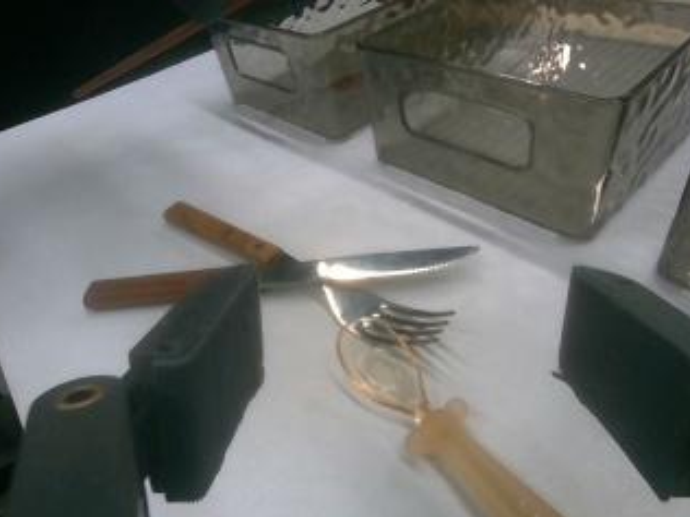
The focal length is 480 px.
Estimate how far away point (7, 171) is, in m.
0.391
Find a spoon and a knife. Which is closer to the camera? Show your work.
Spoon: at (383, 371), depth ≈ 20.0 cm
Knife: at (145, 289), depth ≈ 24.3 cm
Depths: 20.0 < 24.3
Answer: spoon
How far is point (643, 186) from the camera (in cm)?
26.2
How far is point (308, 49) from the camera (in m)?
0.303
